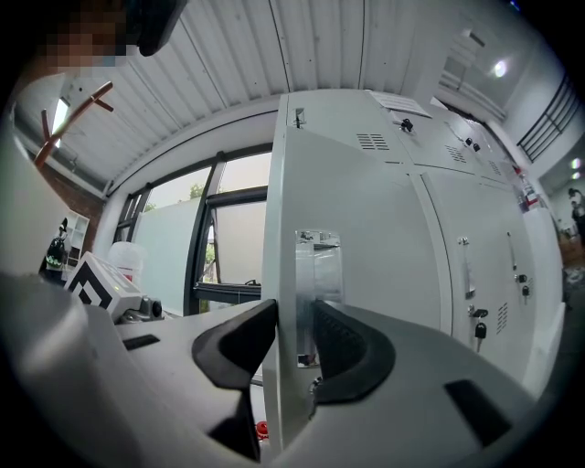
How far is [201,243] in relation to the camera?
1.087m

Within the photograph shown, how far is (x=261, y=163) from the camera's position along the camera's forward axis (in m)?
1.363

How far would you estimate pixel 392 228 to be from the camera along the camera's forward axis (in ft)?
0.498

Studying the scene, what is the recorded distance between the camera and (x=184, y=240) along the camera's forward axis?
1180 mm

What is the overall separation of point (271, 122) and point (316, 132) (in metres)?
1.273

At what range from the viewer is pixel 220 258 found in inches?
46.05

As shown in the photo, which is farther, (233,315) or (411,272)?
(411,272)

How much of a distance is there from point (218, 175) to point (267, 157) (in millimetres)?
569

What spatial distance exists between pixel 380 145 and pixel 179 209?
1.890 metres

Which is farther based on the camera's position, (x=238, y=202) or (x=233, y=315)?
(x=238, y=202)

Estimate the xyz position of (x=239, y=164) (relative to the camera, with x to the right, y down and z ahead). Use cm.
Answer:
(-62.2, -76.5, 141.9)

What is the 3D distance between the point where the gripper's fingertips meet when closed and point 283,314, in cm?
1.4

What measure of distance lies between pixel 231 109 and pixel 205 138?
17.62 inches

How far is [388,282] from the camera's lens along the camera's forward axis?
0.134 metres

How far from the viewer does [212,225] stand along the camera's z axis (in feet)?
3.993

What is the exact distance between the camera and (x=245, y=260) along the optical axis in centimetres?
112.3

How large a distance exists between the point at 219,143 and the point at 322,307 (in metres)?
1.863

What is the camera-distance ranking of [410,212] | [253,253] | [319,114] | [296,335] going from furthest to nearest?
[253,253] > [319,114] > [410,212] > [296,335]

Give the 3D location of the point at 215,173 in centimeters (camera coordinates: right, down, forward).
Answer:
(-85.4, -63.5, 130.0)

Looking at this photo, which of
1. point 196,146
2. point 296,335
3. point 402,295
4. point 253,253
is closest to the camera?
point 296,335

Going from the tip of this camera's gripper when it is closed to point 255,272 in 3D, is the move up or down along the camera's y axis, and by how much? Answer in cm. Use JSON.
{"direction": "down", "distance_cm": 27.9}

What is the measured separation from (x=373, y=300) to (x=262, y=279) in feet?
0.502

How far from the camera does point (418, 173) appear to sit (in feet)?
0.720

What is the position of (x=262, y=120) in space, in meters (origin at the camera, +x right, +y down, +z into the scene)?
(-0.322, -1.130, 1.149)

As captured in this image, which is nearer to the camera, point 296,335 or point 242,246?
point 296,335

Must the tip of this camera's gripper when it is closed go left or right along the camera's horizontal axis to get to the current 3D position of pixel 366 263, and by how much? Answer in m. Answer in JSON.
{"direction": "right", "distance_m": 0.081}

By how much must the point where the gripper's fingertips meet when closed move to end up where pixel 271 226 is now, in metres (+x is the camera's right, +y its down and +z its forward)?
(-0.033, -0.063, 0.124)
